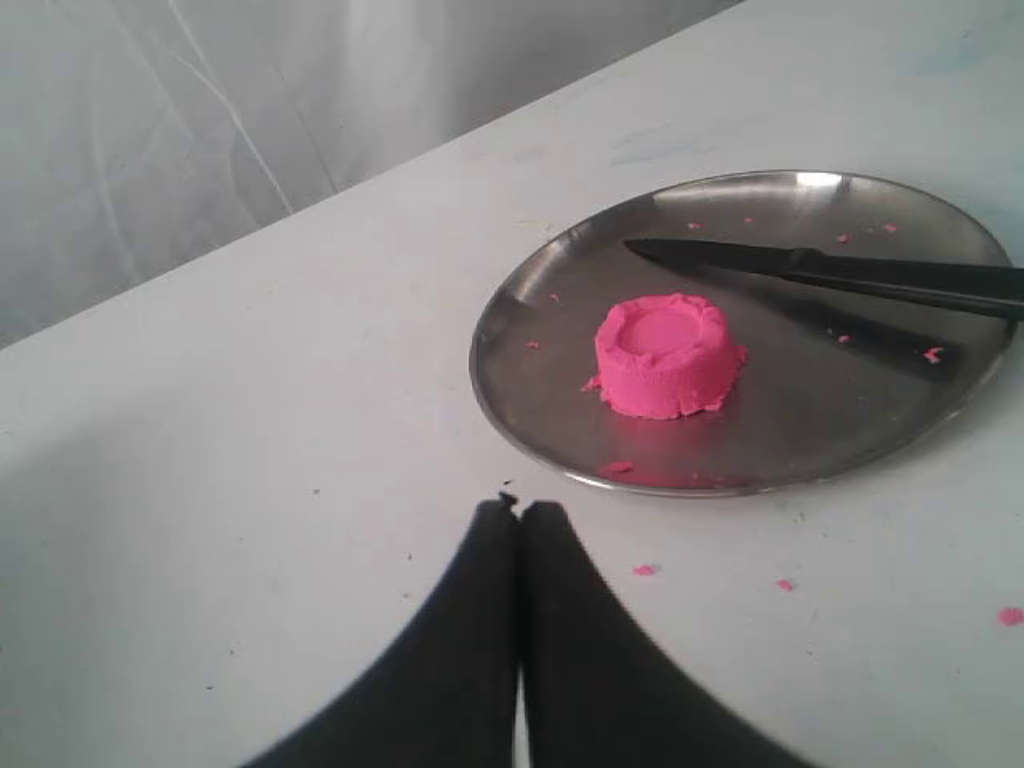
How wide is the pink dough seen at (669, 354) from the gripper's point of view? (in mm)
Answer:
67 millimeters.
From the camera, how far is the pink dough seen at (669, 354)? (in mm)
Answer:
350 millimeters.
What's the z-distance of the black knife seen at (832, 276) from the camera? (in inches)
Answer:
14.5 inches.
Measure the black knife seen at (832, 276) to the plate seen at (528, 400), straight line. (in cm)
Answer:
15.5 centimeters.
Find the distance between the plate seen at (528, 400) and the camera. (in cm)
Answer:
39.3 centimeters.
